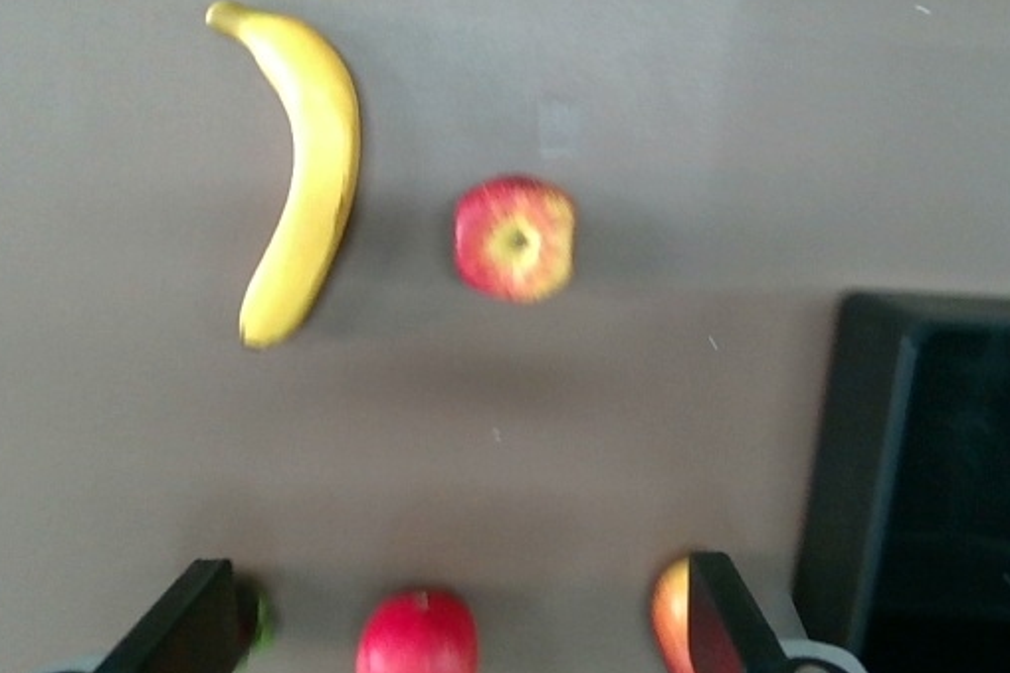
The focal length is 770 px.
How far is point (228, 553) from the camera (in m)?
0.497
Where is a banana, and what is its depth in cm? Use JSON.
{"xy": [300, 62], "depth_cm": 40.5}
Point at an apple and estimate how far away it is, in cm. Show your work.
Location: (418, 642)
Edges: (357, 663), (476, 663)
Span in pixels = 476 − 357 = 119 px
Real span ≈ 7.1 cm
Distance from the camera = focal length × real span / span in pixels = 770 × 7.1 / 119 = 45.9 cm
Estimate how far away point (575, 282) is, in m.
0.461
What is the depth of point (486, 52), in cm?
43.1
